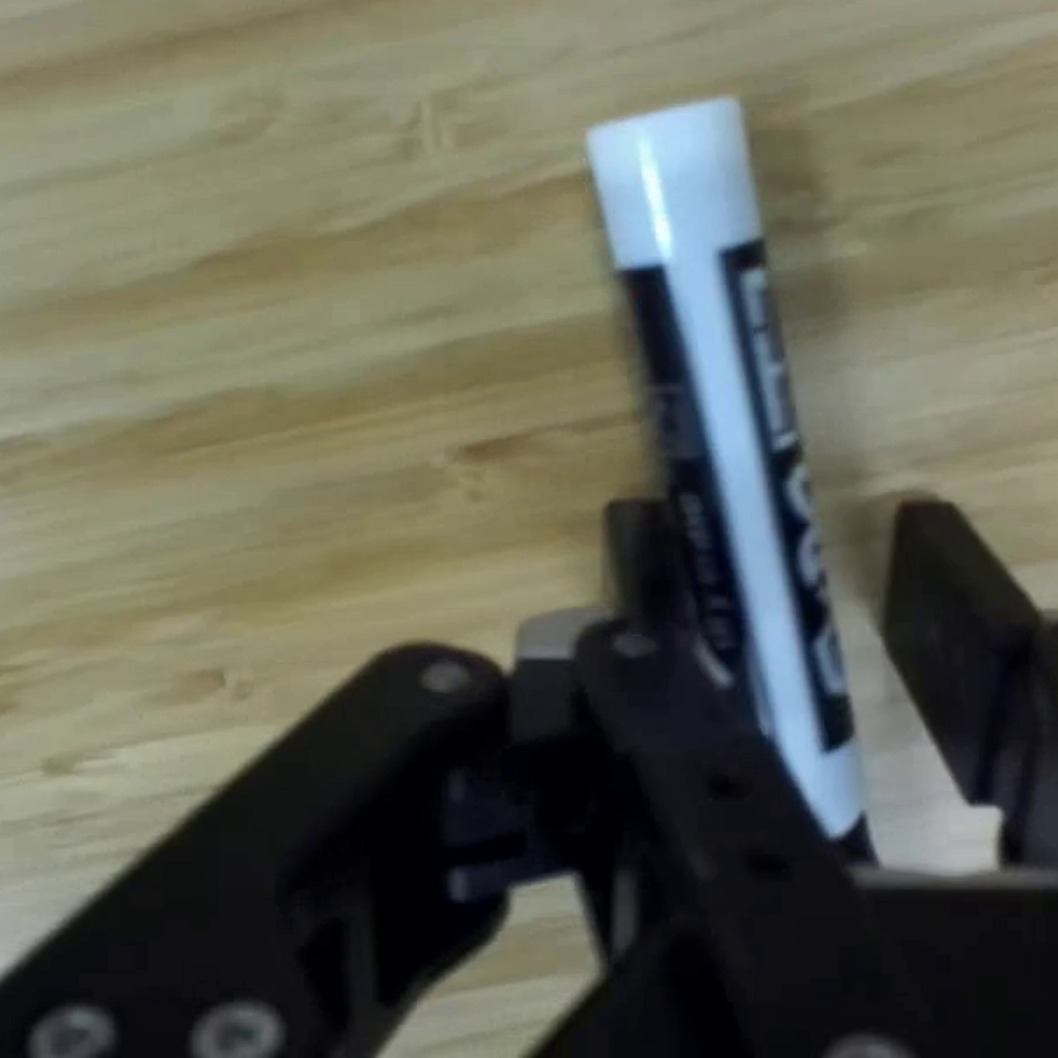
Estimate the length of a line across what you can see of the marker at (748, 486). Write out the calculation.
Physical span ≈ 1.7 cm
Opposite edges: (673, 500), (808, 475)
Span in the image = √((808 − 673)² + (500 − 475)²) = 137 px
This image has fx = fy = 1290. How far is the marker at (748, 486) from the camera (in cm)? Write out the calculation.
Depth = focal length × physical span / span in the image = 1290 × 1.7 / 137 = 16.0 cm
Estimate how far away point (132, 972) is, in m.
0.08
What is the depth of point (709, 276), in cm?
15.0
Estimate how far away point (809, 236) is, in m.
0.17
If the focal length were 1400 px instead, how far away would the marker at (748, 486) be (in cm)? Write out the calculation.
Depth = focal length × physical span / span in the image = 1400 × 1.7 / 137 = 17.4 cm
